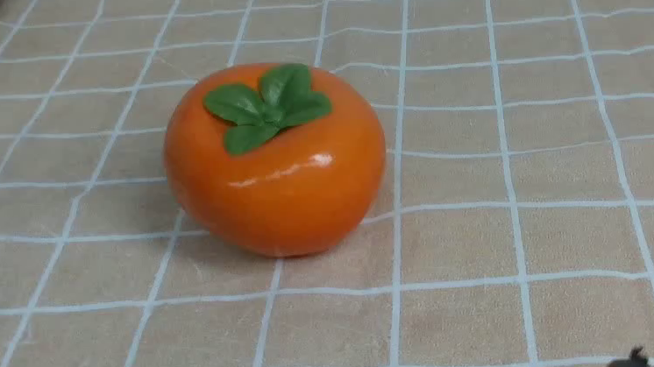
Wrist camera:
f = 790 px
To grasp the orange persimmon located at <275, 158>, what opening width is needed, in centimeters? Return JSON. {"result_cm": 8.4}
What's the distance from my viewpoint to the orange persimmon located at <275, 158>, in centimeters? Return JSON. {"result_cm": 29.1}
